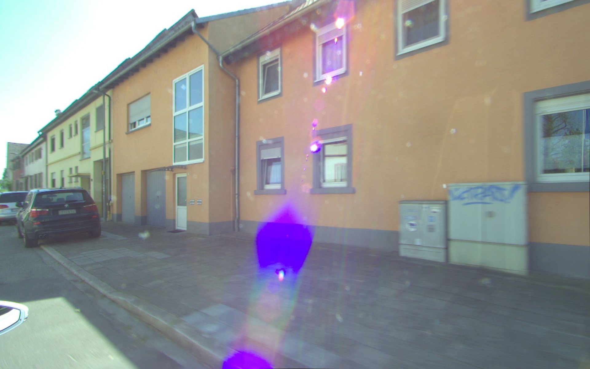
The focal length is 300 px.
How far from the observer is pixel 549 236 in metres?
4.98

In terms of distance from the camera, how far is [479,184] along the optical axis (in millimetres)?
5644

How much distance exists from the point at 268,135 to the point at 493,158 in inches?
238

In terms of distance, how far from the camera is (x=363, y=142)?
23.8 ft

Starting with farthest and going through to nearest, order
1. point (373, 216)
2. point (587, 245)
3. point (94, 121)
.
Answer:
point (94, 121) > point (373, 216) > point (587, 245)

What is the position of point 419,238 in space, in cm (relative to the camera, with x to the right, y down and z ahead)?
(243, 90, 588)

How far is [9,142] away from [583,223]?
7753 cm

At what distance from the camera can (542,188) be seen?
499 cm

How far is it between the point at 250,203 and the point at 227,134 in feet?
7.80

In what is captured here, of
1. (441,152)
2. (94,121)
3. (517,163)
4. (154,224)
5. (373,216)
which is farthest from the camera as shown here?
(94,121)

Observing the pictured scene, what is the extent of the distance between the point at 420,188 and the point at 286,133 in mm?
4218

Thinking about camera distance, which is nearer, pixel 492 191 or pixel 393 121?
pixel 492 191

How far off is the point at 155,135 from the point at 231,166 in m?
4.28

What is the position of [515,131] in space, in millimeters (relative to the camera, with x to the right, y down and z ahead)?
(3848, -983, 5278)

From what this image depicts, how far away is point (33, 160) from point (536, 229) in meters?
43.3

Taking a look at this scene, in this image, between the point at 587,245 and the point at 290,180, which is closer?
the point at 587,245

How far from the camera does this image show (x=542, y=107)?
5185mm

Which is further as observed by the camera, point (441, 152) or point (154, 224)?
point (154, 224)

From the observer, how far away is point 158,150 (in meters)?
12.2

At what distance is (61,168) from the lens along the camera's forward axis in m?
23.4

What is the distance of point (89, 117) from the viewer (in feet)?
63.4

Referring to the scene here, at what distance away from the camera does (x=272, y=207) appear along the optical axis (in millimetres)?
9329

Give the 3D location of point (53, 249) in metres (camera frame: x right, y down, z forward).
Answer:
(-6.51, 1.54, 8.10)
